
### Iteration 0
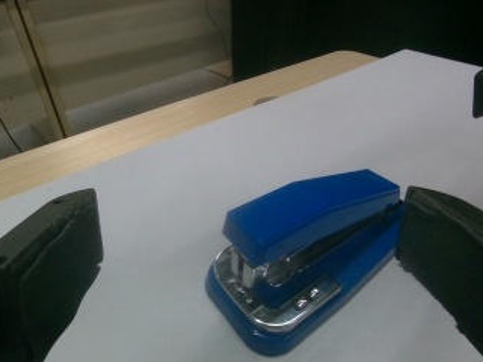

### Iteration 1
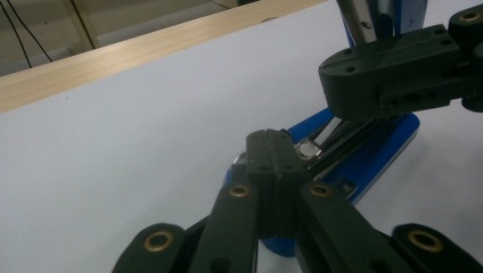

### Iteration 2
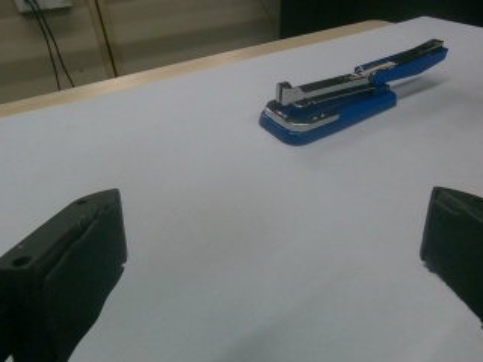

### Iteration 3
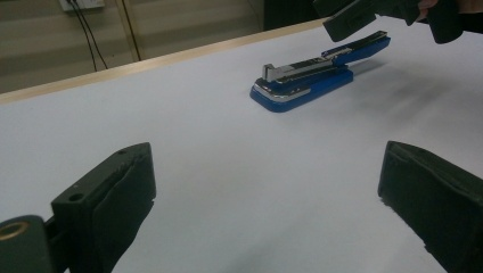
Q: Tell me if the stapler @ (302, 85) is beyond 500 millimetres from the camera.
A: no
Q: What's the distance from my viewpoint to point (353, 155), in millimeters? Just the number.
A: 211
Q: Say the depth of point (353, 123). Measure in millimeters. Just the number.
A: 247
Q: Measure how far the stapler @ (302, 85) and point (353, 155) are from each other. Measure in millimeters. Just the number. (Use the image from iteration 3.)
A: 102
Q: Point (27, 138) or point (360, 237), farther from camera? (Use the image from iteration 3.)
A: point (27, 138)
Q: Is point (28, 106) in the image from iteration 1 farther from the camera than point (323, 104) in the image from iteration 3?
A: no
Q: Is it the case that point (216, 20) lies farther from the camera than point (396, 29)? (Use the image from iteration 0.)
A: yes
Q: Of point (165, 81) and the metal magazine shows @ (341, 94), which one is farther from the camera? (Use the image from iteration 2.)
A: point (165, 81)
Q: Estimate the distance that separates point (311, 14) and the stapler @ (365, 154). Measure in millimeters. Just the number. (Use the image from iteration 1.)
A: 231
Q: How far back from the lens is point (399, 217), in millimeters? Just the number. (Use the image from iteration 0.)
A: 207
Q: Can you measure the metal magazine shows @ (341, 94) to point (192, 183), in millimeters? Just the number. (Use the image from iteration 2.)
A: 154
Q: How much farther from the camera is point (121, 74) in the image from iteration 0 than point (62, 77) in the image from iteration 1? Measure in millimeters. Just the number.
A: 1097
